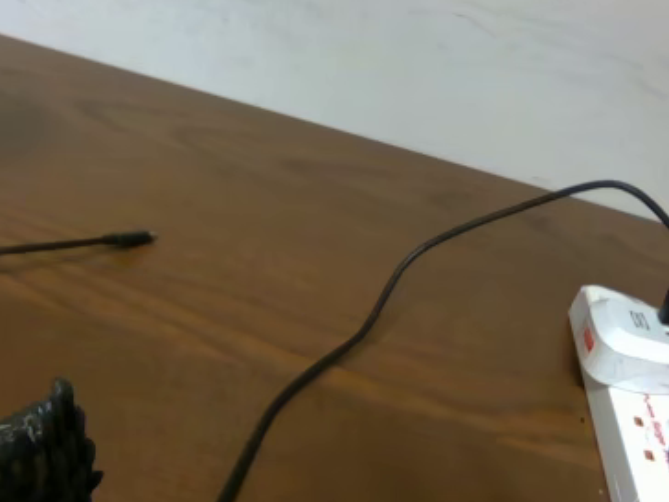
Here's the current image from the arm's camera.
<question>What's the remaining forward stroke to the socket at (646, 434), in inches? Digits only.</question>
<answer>7</answer>
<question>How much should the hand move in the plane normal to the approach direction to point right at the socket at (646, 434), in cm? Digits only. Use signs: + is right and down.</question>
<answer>[+14, +16]</answer>
